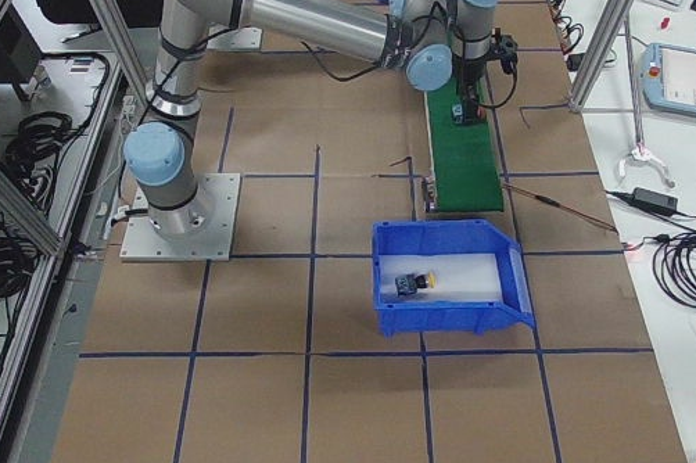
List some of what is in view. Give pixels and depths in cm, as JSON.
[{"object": "yellow mushroom push button", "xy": [406, 284], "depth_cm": 107.9}, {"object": "teach pendant tablet", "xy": [674, 79], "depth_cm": 152.2}, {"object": "red black wire pair", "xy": [544, 200], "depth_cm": 125.1}, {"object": "black power adapter", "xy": [644, 198], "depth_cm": 133.1}]
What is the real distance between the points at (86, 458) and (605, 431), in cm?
98.2
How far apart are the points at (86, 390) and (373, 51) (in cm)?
84.5
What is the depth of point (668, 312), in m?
1.182
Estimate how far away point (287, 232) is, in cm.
121.5
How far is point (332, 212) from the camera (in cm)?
124.1
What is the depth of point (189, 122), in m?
1.109
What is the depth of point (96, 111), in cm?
233.3
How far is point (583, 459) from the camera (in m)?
0.952
